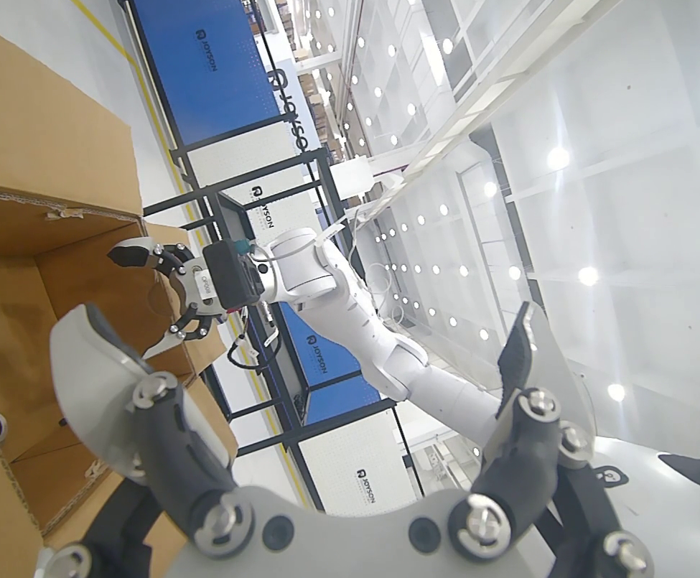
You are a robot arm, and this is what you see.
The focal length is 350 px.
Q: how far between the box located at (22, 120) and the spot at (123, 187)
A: 0.15 m
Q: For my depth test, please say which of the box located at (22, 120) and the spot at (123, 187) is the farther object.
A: The spot at (123, 187)
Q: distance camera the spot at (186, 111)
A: 3.07 m
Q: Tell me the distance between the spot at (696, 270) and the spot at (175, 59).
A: 5.16 m
